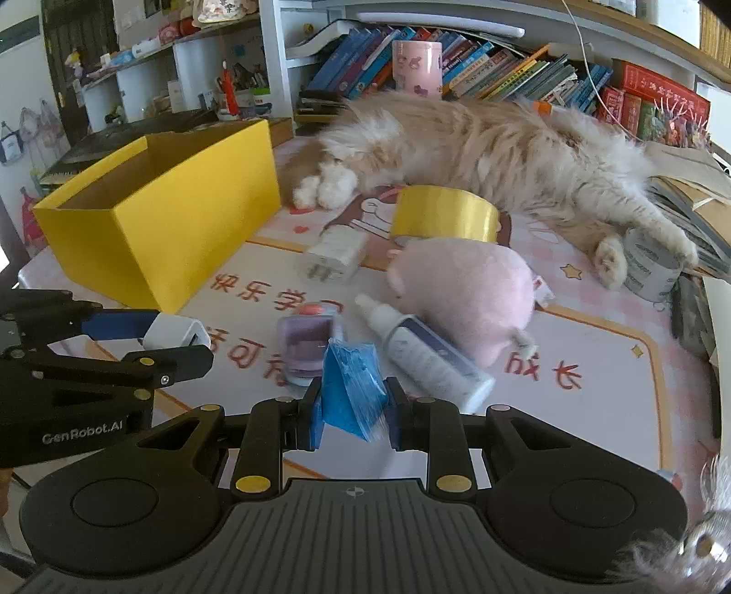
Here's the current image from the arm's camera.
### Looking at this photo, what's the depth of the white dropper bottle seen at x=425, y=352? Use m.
around 0.201 meters

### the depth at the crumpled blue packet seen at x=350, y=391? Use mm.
around 108 millimeters

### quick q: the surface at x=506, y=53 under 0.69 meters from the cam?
yes

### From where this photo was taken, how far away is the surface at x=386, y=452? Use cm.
around 18.7 centimeters

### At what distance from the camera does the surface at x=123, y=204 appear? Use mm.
around 199 millimeters

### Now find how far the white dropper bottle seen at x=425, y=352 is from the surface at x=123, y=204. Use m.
around 0.233 meters

